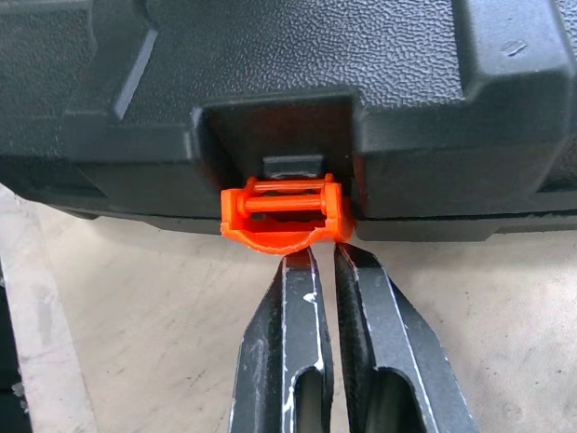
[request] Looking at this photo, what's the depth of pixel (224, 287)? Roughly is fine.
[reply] 128 mm from the camera.
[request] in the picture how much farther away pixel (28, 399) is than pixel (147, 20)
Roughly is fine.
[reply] It's 29 mm farther away.
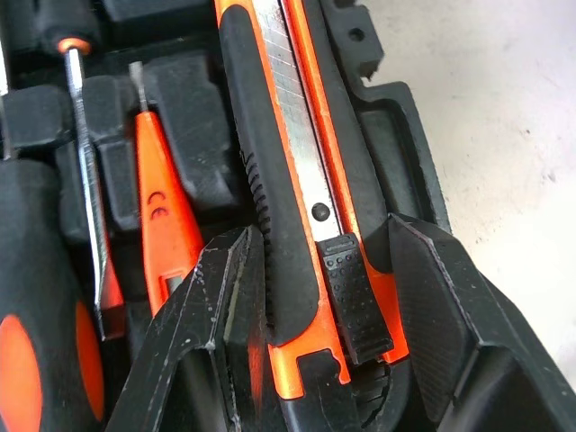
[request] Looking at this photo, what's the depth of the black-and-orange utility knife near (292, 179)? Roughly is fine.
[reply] 97 mm from the camera.
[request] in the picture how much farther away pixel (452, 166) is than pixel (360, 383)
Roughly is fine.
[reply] It's 31 mm farther away.
